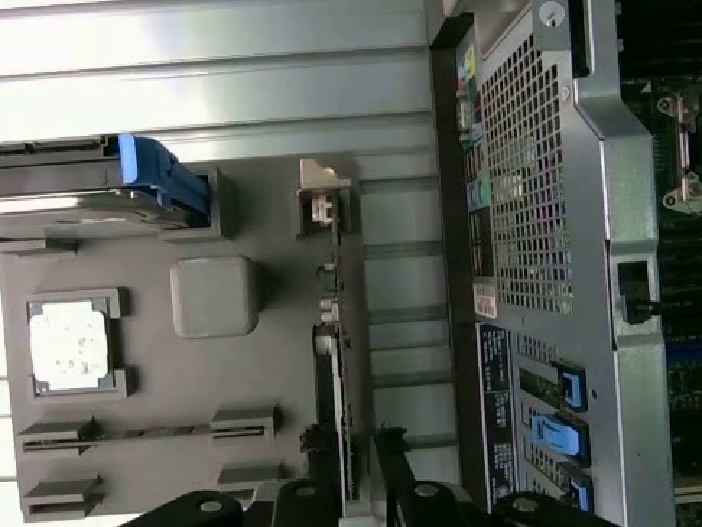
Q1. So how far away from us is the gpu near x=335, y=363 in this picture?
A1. Around 26.6 cm

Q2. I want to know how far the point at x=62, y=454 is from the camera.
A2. Around 30.6 cm

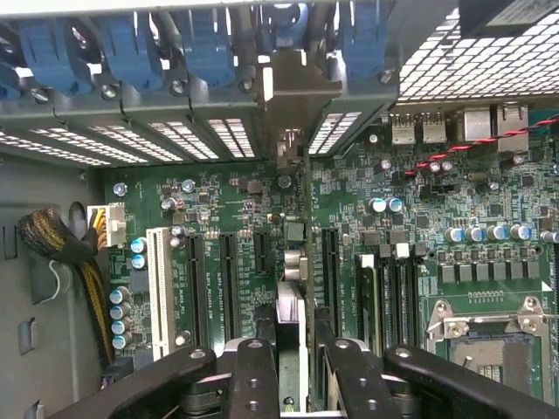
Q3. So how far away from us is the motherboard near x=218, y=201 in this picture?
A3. Around 21.1 cm

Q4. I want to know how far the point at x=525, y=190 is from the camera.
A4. Around 21.2 cm

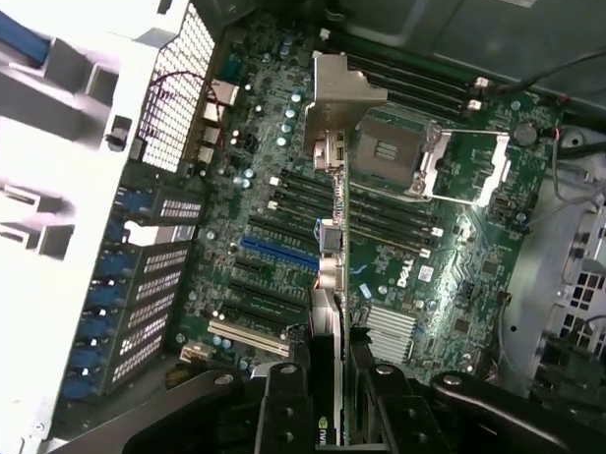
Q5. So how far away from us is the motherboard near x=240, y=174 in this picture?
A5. Around 35.9 cm

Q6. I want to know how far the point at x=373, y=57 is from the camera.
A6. Around 35.0 cm

